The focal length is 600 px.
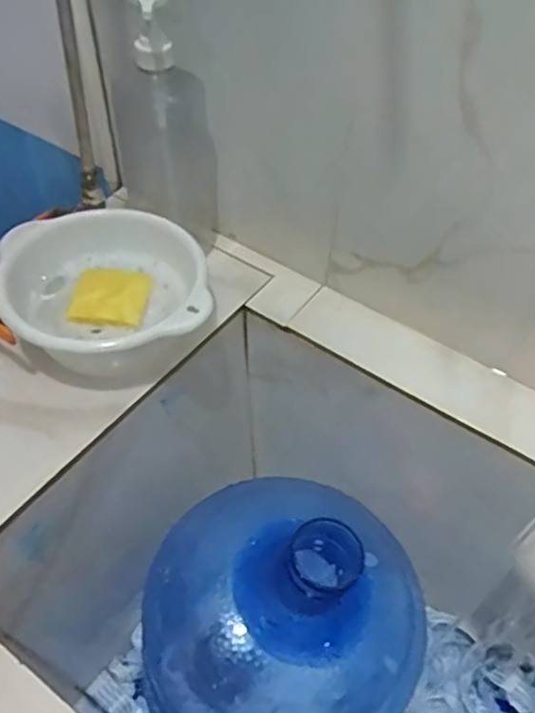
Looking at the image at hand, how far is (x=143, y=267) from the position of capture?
0.704 meters

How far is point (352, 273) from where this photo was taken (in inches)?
27.34

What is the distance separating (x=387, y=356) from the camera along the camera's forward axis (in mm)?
670

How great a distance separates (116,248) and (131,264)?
24 mm

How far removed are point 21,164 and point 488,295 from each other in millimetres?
987

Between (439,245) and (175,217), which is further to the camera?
(175,217)

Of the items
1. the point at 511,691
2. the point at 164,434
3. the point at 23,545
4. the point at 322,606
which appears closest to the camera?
the point at 322,606

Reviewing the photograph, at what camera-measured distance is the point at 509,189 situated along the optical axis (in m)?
0.535

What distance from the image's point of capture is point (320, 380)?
2.621ft

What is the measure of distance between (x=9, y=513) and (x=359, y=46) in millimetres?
518

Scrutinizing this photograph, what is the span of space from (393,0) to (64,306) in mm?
424

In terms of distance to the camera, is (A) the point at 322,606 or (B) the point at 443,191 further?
(B) the point at 443,191

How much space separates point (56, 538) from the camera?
0.584 m

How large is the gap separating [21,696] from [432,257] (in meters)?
0.542

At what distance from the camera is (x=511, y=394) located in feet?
2.006

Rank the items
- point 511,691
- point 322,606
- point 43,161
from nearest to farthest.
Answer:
point 322,606, point 511,691, point 43,161

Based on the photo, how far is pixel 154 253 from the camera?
692 mm

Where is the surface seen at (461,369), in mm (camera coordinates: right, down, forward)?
(207, 14, 642)

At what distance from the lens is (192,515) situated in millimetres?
562

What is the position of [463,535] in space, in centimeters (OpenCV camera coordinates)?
(26.9, 24.6, 81.2)

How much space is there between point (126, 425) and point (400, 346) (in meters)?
0.309

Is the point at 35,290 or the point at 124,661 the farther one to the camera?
the point at 124,661

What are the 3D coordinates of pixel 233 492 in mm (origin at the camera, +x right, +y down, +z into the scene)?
(-33, 132, 579)
